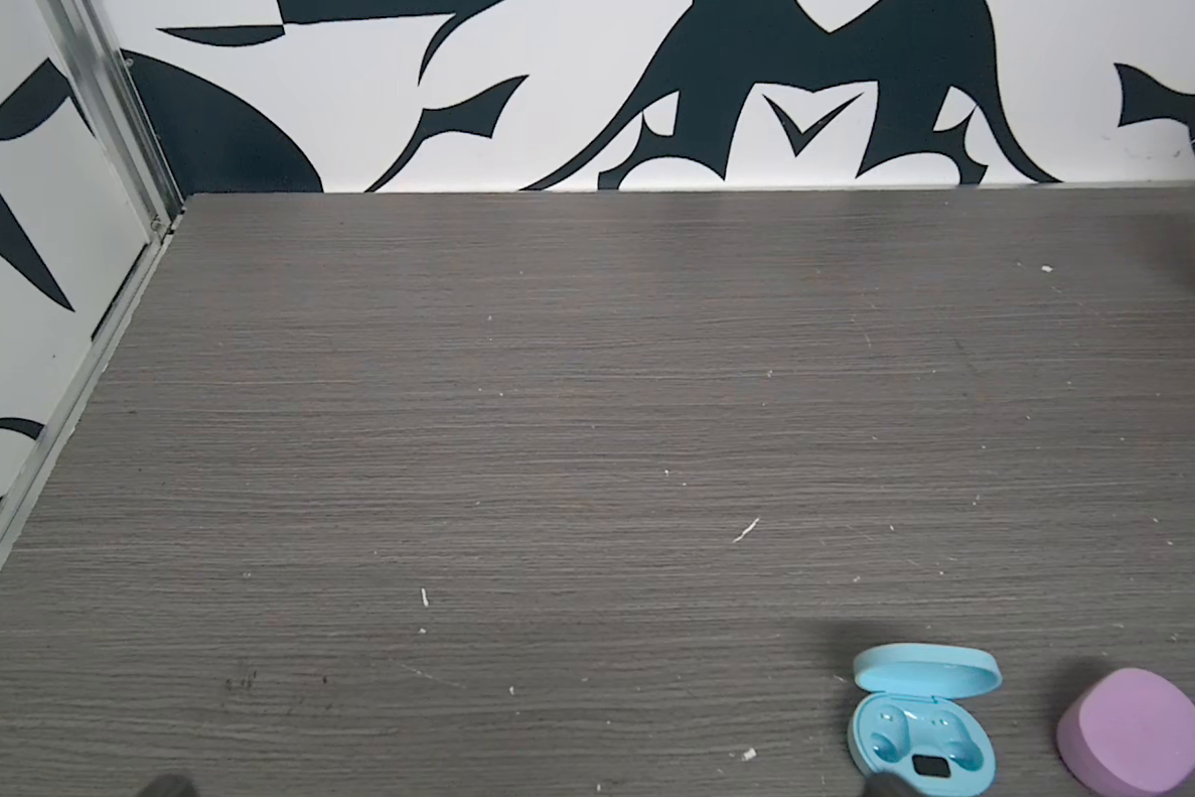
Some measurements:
Prompt: A person stands in front of the camera, facing it. Which of their hands, right or left, is farther from the pink toy?
Response: right

Prompt: A card covers exactly one half of the image, left or right. Which half must it be if the pink toy is hidden?
Response: right

